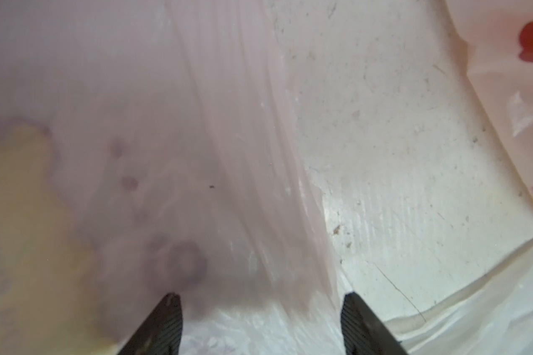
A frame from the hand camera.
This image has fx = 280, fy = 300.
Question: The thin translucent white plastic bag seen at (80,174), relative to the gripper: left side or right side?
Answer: I'm going with left.

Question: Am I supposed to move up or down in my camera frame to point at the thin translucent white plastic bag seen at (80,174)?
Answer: Camera frame says up.

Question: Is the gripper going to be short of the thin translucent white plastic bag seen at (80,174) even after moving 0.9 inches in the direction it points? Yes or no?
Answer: No.

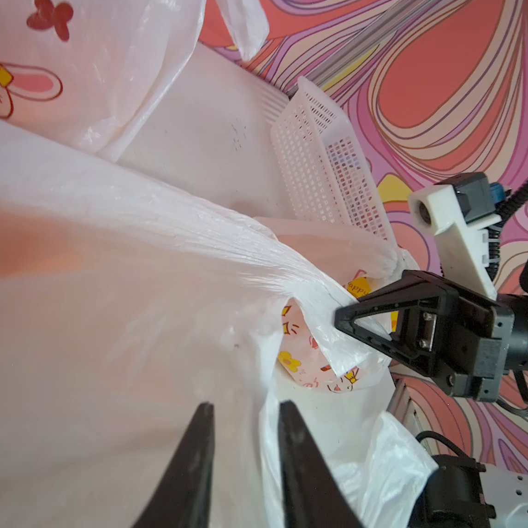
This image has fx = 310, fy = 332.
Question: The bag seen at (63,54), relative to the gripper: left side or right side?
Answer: I'm going with left.

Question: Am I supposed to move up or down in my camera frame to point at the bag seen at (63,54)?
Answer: Camera frame says up.

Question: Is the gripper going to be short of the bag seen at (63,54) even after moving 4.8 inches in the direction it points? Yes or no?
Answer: Yes.

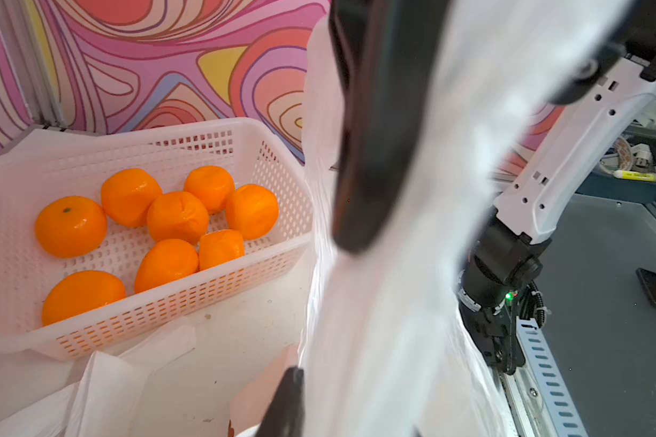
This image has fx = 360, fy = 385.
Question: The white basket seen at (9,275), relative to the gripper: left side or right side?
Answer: I'm going with left.

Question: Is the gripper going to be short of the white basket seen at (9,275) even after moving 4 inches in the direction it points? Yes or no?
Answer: Yes.

